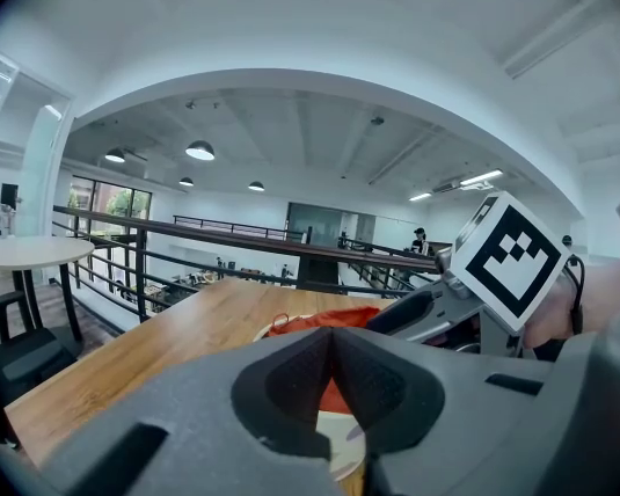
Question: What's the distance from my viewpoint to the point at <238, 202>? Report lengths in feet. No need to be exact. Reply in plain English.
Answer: Roughly 21ft.

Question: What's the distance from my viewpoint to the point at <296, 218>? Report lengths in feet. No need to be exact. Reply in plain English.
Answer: Roughly 22ft.

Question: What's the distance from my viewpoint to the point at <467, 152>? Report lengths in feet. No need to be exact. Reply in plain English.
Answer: Roughly 9ft.

